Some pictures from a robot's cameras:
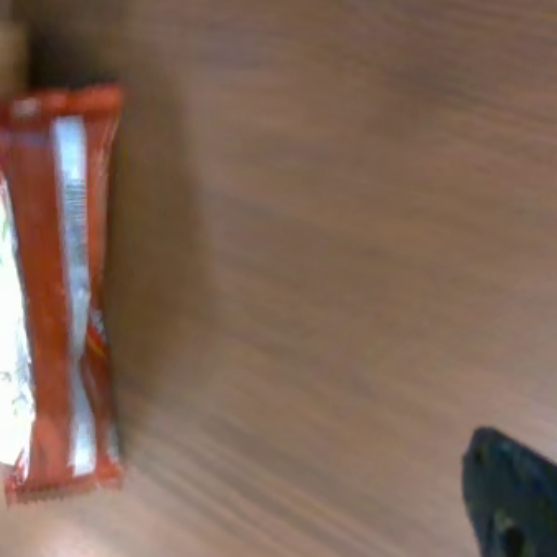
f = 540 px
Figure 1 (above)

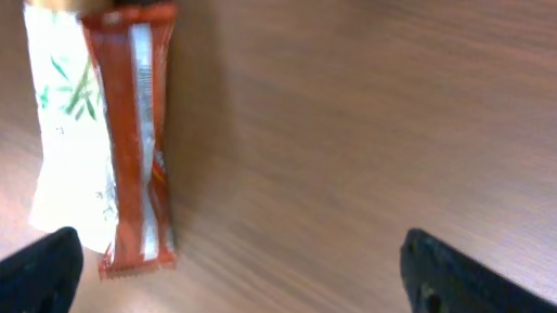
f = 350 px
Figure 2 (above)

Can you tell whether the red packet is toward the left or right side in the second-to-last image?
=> Left
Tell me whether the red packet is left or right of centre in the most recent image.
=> Left
